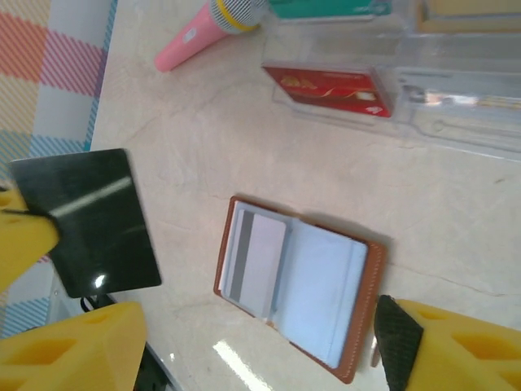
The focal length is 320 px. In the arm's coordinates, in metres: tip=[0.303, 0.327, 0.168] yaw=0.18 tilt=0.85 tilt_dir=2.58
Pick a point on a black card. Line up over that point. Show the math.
Black card: pixel (94, 221)
Going straight down, the gripper lands at: (414, 260)
Offset right in the picture ≈ -0.106 m
Offset up in the picture ≈ 0.028 m
Picture right, in the arm's axes = (cos(yaw), sin(yaw)) = (cos(0.18), sin(0.18)) = (0.984, 0.179)
Picture up, in the arm's axes = (-sin(yaw), cos(yaw)) = (-0.179, 0.984)
Move = offset right × picture right + offset up × picture up = -0.106 × (0.984, 0.179) + 0.028 × (-0.179, 0.984) = (-0.109, 0.009) m
New position = tip + move = (0.303, 0.327) + (-0.109, 0.009) = (0.194, 0.336) m
Distance to move = √((-0.109)² + 0.009²) = 0.109 m
Already lined up (within 0.02 m)? 0.109 ≥ 0.02, so no
